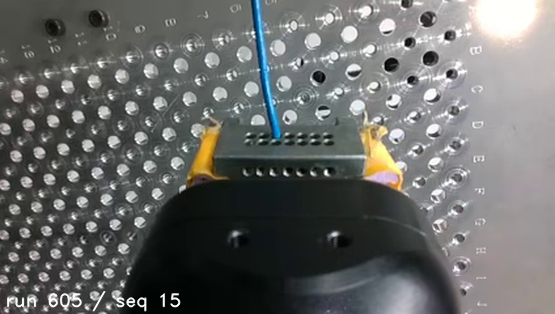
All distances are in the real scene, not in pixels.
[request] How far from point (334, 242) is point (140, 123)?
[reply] 20.6 centimetres.
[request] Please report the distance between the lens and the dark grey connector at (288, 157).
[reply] 11.9 centimetres.
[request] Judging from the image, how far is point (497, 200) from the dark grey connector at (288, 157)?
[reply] 17.0 centimetres.
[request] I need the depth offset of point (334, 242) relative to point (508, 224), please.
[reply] -15.4 centimetres.
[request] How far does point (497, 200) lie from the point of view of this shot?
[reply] 23.1 centimetres.
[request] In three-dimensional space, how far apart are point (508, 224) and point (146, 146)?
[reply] 23.0 centimetres.
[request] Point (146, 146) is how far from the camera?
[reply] 26.0 centimetres.
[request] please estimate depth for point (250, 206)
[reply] 8.6 centimetres.
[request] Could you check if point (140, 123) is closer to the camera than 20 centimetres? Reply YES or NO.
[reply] NO.
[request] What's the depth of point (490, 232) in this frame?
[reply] 23.8 centimetres.
